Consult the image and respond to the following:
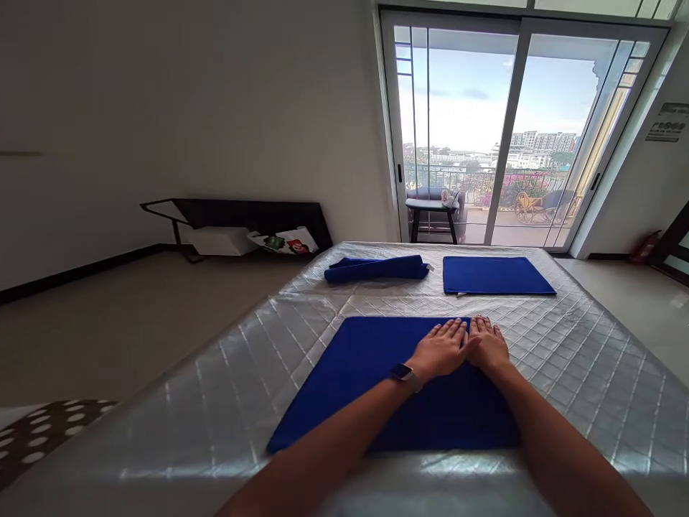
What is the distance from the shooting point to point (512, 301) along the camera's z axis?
513 millimetres

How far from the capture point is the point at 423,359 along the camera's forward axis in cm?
37.4

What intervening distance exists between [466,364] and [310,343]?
1.095 ft

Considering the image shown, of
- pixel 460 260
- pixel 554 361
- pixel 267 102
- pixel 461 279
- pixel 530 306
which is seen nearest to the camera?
pixel 554 361

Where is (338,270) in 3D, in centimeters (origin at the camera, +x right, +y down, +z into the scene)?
(-1.7, 5.1, 80.4)

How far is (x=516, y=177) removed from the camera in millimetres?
4054

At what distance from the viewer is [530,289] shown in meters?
0.546

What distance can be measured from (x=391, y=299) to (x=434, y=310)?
0.437 ft

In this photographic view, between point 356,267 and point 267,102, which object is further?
point 267,102

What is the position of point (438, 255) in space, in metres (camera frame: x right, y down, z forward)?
(0.333, -0.016, 0.851)

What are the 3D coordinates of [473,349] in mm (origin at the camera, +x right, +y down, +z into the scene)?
(215, 223, 371)

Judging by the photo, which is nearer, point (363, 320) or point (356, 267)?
point (363, 320)

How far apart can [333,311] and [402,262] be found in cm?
26.1

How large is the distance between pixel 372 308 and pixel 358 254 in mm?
412

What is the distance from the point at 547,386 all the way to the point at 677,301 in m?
2.736

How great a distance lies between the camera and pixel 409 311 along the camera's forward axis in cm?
58.2

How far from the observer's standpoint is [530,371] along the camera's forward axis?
13.06 inches

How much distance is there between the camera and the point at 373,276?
30.70 inches

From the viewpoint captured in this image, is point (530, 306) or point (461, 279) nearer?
point (530, 306)

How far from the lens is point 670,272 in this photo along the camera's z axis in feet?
4.092

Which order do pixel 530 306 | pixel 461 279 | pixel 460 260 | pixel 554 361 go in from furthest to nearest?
pixel 460 260
pixel 461 279
pixel 530 306
pixel 554 361

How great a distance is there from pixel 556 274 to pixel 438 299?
0.452 meters

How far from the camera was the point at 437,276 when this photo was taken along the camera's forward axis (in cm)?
72.2
